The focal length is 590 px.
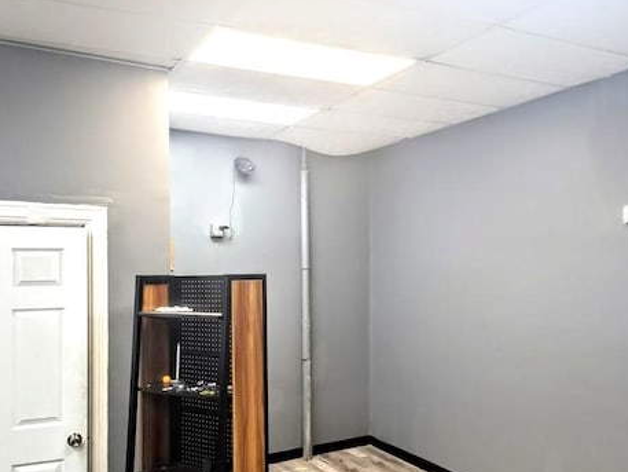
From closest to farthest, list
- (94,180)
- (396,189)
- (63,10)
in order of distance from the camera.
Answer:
(63,10)
(94,180)
(396,189)

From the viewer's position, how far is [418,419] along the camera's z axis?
4.92m

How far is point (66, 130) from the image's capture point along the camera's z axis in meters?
3.12

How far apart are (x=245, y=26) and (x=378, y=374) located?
3652 mm

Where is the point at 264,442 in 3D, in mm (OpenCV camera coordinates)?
(-225, 938, 2652)

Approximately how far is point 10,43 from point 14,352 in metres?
1.51

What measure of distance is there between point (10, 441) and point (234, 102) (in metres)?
2.42

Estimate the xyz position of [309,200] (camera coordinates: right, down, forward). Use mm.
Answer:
(-35, -319, 5377)

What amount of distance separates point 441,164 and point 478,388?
5.80 feet

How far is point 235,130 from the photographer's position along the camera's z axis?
4.80m

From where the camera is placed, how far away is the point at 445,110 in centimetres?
416

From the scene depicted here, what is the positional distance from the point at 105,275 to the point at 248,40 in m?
1.39

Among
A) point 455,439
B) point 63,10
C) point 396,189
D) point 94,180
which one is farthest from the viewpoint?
point 396,189

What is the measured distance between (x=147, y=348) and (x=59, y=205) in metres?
0.84

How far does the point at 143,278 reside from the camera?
3023mm

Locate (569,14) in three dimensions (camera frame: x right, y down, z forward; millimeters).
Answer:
(1086, -937, 2546)

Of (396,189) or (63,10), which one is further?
(396,189)

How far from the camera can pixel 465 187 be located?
14.8 ft

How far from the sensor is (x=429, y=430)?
4.78 m

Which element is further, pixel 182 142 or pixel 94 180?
pixel 182 142

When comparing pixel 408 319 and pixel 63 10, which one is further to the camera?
pixel 408 319

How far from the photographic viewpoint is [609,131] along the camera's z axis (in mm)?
3401

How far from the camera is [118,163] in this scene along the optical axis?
3228mm
